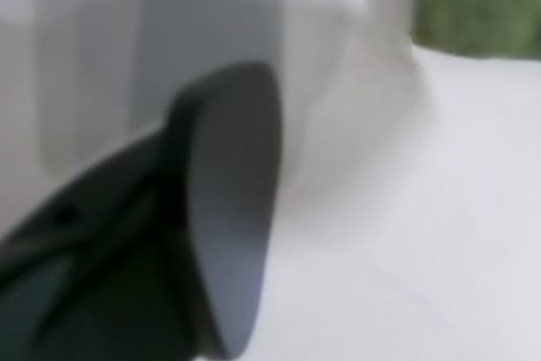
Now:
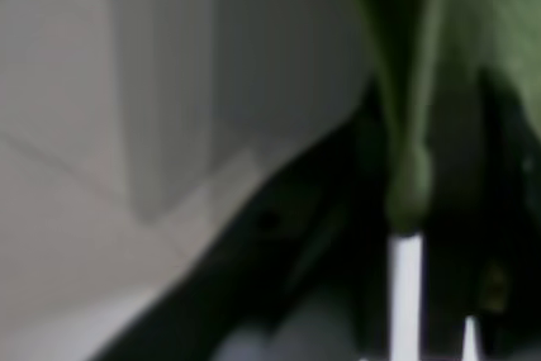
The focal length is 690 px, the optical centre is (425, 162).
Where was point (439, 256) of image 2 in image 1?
moved
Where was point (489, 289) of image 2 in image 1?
on the gripper
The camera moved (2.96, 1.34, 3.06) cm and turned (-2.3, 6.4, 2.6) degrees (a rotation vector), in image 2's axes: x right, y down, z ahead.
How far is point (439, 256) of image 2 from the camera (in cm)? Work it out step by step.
In image 1: it moved, so can't triangulate
Depth by eye ≈ 9.4 cm
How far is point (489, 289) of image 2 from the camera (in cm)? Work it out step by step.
In image 1: it moves with the camera, so can't triangulate
Depth by eye ≈ 9.6 cm
